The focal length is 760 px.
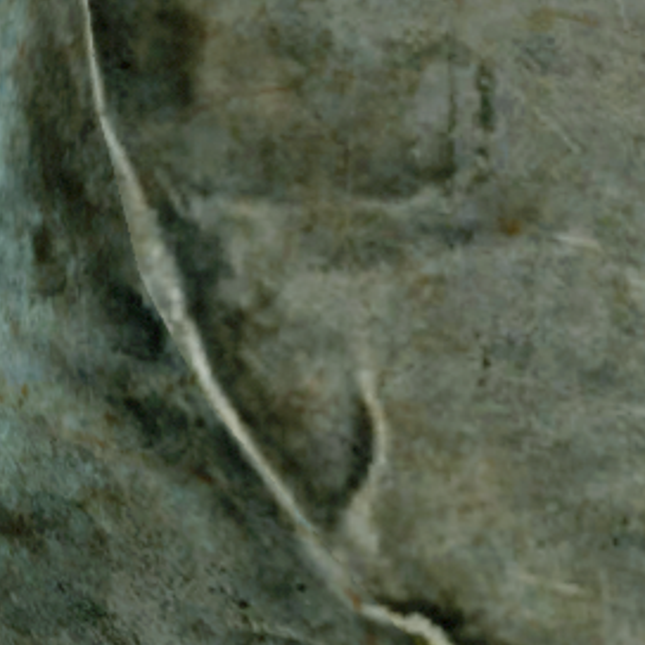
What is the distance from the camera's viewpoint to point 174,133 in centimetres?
86

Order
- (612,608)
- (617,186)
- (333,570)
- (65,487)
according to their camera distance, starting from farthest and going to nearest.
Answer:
(617,186)
(65,487)
(612,608)
(333,570)

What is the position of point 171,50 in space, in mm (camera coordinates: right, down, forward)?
(-177, -303, 881)

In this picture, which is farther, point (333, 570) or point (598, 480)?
point (598, 480)

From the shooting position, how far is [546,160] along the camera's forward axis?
38.6 inches

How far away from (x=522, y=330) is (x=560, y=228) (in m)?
0.14

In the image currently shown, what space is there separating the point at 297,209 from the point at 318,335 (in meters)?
0.15

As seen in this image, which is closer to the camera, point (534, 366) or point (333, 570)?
point (333, 570)

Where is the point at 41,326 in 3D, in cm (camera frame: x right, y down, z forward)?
(-36, 0, 92)

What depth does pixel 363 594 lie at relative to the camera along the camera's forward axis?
0.79 meters

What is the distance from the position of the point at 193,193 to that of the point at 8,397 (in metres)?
0.38

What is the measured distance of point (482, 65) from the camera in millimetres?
985

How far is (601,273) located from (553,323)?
0.29 feet

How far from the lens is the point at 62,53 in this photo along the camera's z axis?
0.88m

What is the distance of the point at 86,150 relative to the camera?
86 centimetres

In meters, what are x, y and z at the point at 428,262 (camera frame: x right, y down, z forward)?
(0.11, -0.06, 0.90)

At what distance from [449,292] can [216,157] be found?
0.30m

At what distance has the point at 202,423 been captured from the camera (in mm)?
816

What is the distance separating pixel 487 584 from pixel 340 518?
0.55 ft

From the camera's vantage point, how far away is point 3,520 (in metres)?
1.01

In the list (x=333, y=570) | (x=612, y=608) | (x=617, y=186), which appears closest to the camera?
(x=333, y=570)

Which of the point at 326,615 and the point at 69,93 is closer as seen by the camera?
the point at 326,615

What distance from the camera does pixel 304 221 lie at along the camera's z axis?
87 centimetres
